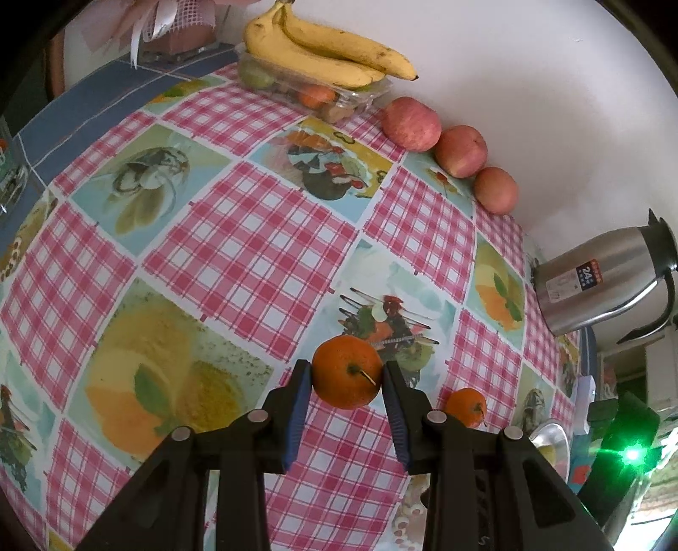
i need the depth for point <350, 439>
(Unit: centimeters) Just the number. 16.0
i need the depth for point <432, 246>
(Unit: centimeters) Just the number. 24.4
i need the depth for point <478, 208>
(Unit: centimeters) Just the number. 32.1
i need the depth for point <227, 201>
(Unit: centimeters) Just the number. 17.7
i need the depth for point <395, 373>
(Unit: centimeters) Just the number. 10.5
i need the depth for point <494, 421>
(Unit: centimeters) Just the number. 21.6
